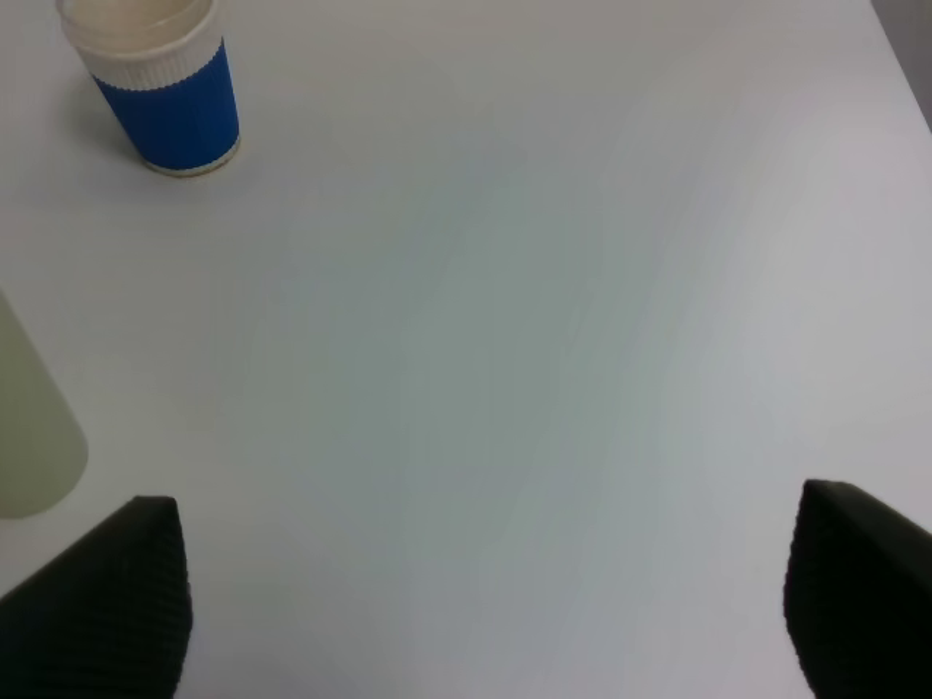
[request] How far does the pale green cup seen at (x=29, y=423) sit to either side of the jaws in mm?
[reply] left: 171 millimeters
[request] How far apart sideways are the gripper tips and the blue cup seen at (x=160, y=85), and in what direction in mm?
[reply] left: 149 millimeters
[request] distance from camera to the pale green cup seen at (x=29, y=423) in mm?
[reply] approx. 342 millimeters
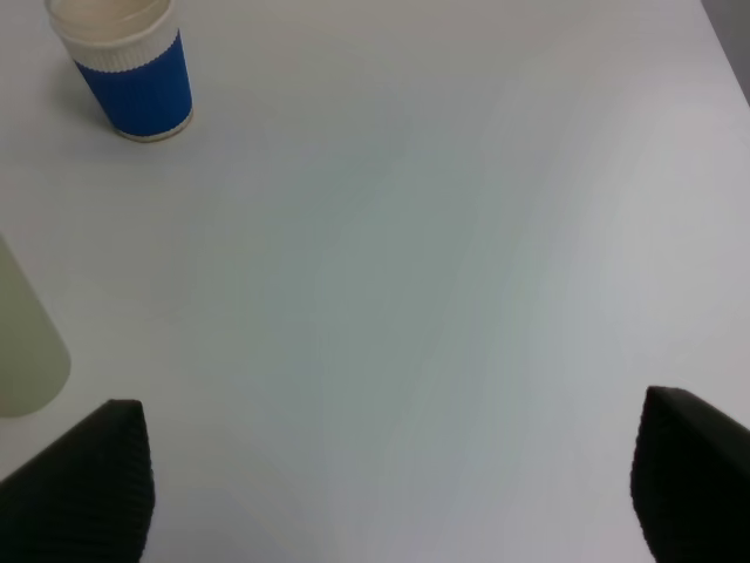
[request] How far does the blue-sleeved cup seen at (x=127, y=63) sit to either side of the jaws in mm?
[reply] left: 149 millimeters
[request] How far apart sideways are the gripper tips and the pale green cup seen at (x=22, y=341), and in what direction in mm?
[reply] left: 172 millimeters
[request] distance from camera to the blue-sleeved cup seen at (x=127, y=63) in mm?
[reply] approx. 423 millimeters
